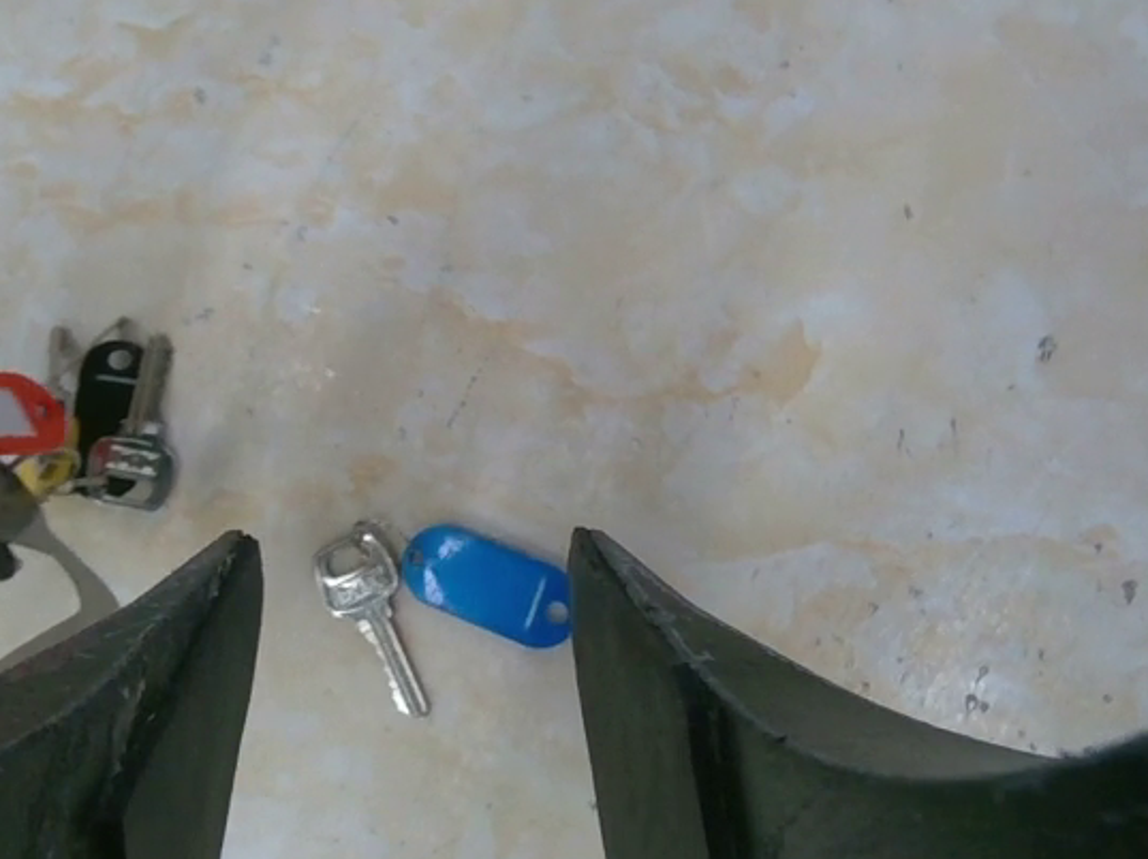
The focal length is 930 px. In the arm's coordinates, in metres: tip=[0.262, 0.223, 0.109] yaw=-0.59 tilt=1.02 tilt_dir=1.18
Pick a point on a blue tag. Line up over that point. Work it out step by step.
Blue tag: at (488, 584)
Where the gripper would land: (536, 549)
Error right in the picture ≈ -0.012 m
Error up in the picture ≈ -0.008 m
Picture right, in the arm's axes = (cos(yaw), sin(yaw)) = (cos(-0.59), sin(-0.59)) = (0.831, -0.556)
Picture up, in the arm's axes = (-sin(yaw), cos(yaw)) = (0.556, 0.831)
Move = error right × picture right + error up × picture up = -0.012 × (0.831, -0.556) + (-0.008) × (0.556, 0.831) = (-0.014, 0.000) m
New position = tip + move = (0.262, 0.223) + (-0.014, 0.000) = (0.248, 0.223) m
Distance to move = √((-0.014)² + 0.000²) = 0.014 m
Lined up to begin with (within 0.02 m)? 0.014 < 0.02, so yes
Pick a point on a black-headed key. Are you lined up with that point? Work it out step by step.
Black-headed key: at (110, 385)
Where the gripper would land: (536, 549)
Error right in the picture ≈ -0.128 m
Error up in the picture ≈ 0.049 m
Picture right, in the arm's axes = (cos(yaw), sin(yaw)) = (cos(-0.59), sin(-0.59)) = (0.831, -0.556)
Picture up, in the arm's axes = (-sin(yaw), cos(yaw)) = (0.556, 0.831)
Move = error right × picture right + error up × picture up = -0.128 × (0.831, -0.556) + 0.049 × (0.556, 0.831) = (-0.079, 0.112) m
New position = tip + move = (0.262, 0.223) + (-0.079, 0.112) = (0.183, 0.335) m
Distance to move = √((-0.079)² + 0.112²) = 0.137 m
Lined up (within 0.02 m)? 0.137 ≥ 0.02, so no
